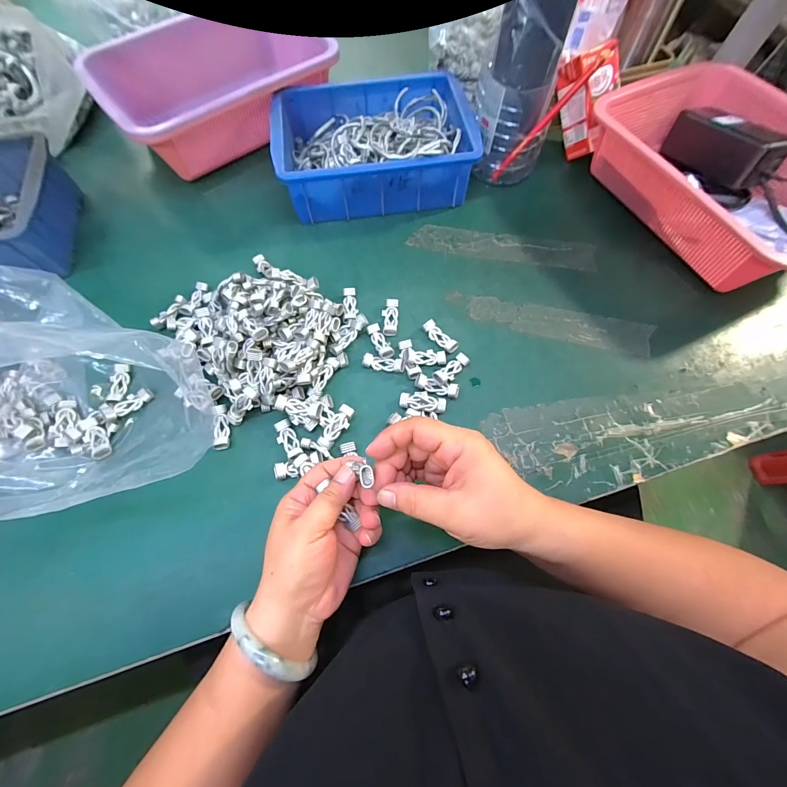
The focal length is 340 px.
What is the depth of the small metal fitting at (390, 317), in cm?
38.7
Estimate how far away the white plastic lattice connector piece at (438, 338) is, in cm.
37.9
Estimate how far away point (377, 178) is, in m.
0.42
